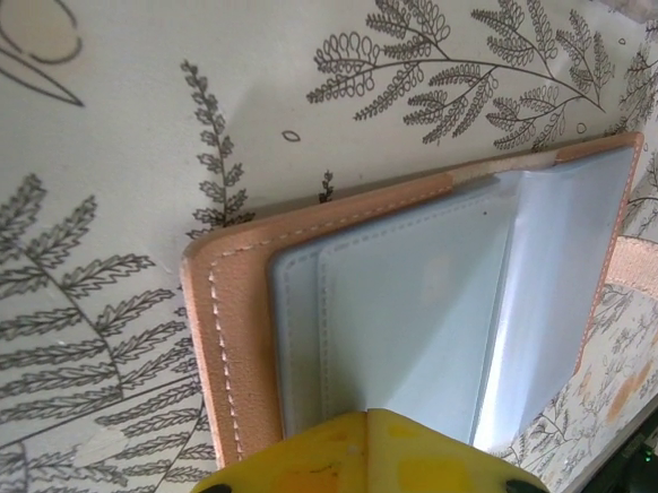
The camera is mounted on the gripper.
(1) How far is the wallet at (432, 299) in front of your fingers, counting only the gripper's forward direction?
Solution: 16 millimetres
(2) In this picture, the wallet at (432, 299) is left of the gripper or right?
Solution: right
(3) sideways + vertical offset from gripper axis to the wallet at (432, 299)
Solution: 14 millimetres right, then 24 millimetres up
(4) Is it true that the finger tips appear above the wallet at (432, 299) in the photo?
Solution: no
